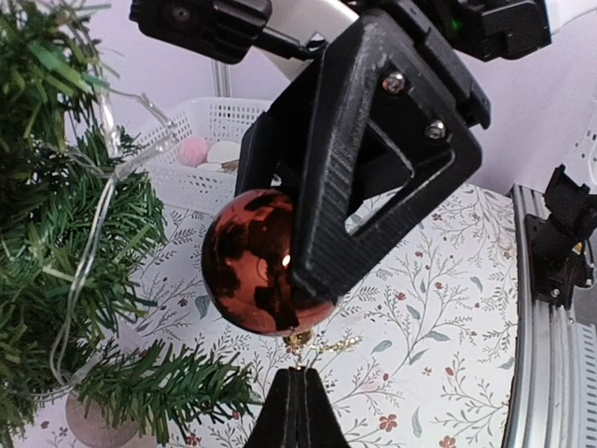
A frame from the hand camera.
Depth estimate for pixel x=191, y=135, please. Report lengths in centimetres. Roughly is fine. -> 60 cm
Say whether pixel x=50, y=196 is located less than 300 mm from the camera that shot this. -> Yes
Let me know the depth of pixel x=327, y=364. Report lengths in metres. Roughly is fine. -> 0.29 m
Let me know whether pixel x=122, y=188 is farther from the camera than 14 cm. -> Yes
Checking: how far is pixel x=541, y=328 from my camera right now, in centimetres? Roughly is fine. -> 30 cm
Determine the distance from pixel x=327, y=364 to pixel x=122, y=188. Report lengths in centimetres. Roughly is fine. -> 24 cm
